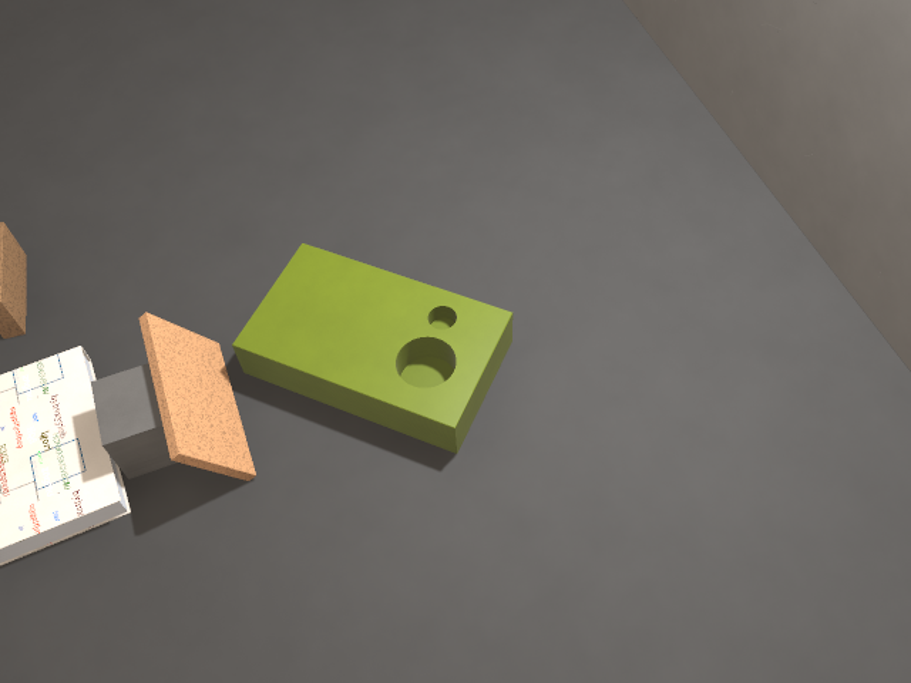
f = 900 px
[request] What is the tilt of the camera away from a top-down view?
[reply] 34 degrees
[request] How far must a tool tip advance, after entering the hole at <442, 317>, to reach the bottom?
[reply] 17 mm
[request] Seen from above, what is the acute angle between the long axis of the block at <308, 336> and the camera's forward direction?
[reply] 63 degrees
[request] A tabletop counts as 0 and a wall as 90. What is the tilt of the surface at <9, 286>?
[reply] 90 degrees
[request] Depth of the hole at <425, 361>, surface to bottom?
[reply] 30 mm
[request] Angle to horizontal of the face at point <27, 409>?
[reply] 0 degrees
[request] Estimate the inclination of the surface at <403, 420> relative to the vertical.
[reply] 0 degrees
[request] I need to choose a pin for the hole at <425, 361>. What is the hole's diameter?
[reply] 48 mm
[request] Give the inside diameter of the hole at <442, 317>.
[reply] 24 mm
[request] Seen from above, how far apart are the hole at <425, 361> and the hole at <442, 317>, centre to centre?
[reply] 44 mm
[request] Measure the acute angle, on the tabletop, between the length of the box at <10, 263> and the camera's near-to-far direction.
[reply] 11 degrees
